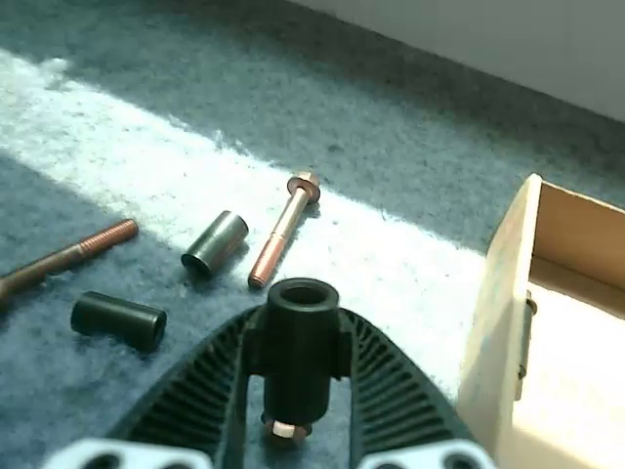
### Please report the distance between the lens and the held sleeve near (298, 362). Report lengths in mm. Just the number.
110

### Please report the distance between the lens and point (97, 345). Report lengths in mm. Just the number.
186

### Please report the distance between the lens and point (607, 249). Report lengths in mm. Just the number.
233

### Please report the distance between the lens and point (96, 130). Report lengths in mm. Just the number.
266

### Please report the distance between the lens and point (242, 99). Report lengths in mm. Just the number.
308

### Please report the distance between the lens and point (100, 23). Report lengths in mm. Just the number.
340

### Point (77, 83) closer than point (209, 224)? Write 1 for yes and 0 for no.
0

